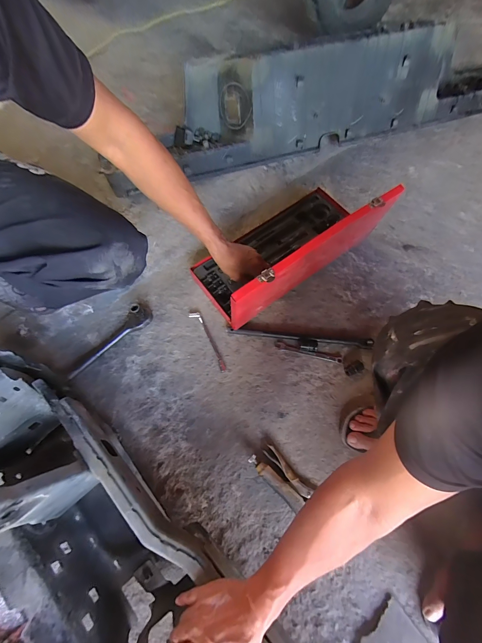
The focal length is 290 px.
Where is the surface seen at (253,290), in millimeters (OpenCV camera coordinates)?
(24, -50, 529)

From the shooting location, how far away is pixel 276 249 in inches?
30.22

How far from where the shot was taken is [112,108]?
1.446 ft

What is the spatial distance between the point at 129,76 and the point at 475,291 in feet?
4.086

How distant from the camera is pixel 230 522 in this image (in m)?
0.539

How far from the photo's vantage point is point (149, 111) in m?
0.936

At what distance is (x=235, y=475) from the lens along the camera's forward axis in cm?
57.2

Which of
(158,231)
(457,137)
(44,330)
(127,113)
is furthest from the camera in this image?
(457,137)

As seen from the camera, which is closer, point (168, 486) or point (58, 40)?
point (58, 40)

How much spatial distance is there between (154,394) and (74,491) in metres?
0.232

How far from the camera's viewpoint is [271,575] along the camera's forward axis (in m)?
0.352

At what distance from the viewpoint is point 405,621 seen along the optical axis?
44.9 cm

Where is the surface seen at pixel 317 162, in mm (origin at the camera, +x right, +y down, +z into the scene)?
(242, -479, 925)

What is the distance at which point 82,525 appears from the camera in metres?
0.518

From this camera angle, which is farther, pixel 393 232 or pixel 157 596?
pixel 393 232

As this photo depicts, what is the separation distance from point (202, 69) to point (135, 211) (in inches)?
14.91

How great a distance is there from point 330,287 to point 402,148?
2.007ft

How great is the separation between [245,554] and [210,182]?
88.5 centimetres

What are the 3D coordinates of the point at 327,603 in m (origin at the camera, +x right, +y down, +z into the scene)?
(0.161, 0.526, 0.477)

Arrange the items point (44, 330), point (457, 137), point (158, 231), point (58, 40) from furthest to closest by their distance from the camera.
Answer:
point (457, 137) > point (158, 231) > point (44, 330) > point (58, 40)

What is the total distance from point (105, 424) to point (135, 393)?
86 mm

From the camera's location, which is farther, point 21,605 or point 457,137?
point 457,137

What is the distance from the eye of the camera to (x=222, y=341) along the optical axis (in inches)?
27.50
